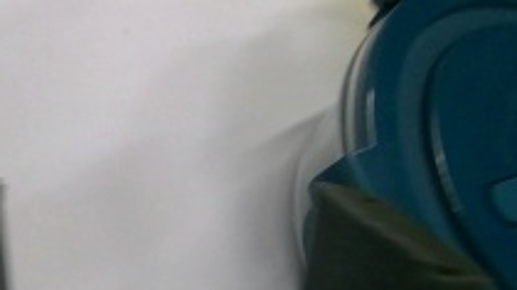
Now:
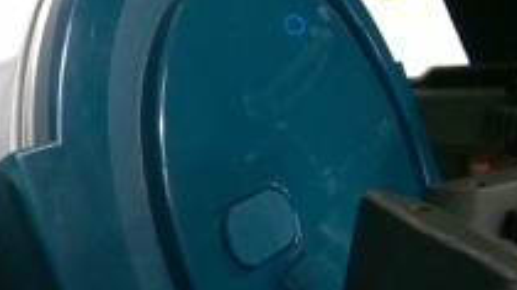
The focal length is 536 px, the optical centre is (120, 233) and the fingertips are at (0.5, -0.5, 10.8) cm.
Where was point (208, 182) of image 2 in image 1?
[476, 167]
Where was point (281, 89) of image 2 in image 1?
out of view
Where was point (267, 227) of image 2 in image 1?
out of view
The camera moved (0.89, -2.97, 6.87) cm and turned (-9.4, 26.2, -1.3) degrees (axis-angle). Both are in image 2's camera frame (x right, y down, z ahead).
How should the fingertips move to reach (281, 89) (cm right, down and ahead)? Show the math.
Same point in image 1: out of view, so can't triangulate
Depth ≈ 10.9 cm
Right of the camera = (x - centre x) × depth / focal length = (281 - 120) × 10.9 / 536 = 3.3 cm
Down from the camera = (y - centre y) × depth / focal length = (89 - 233) × 10.9 / 536 = -2.9 cm
From the fingertips = (right, down, depth) - fingertips = (3.3, -2.9, 10.9) - (0.5, -0.5, 10.8) = (2.8, -2.4, 0.1) cm
Between the fingers? no
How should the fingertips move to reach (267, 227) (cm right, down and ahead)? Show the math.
Same point in image 1: out of view, so can't triangulate
Depth ≈ 9.5 cm
Right of the camera = (x - centre x) × depth / focal length = (267 - 120) × 9.5 / 536 = 2.6 cm
Down from the camera = (y - centre y) × depth / focal length = (227 - 233) × 9.5 / 536 = -0.1 cm
From the fingertips = (right, down, depth) - fingertips = (2.6, -0.1, 9.5) - (0.5, -0.5, 10.8) = (2.1, 0.4, -1.3) cm
Between the fingers? maybe
